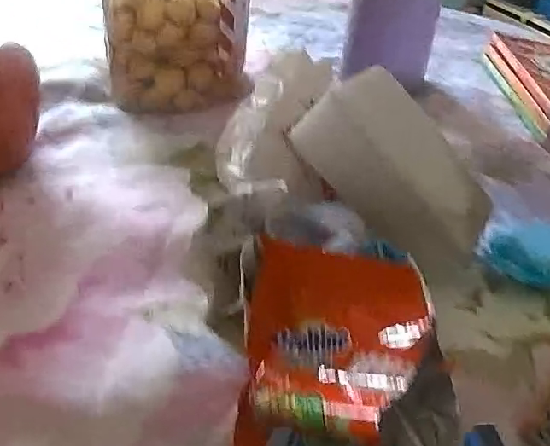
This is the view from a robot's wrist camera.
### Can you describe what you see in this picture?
A blurry view shows an orange-red packet, a pale greyish block, crumpled clear plastic, a clear container of round tan items, a purple object and other things on a patterned cloth.

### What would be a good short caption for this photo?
Packet and assorted items on patterned cloth

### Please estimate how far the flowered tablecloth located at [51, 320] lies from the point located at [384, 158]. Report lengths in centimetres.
15.1 centimeters

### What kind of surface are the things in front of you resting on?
A pale cloth with pinkish patterns

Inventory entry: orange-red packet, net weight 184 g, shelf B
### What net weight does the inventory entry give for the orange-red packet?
The entry gives a net weight of 184 g.

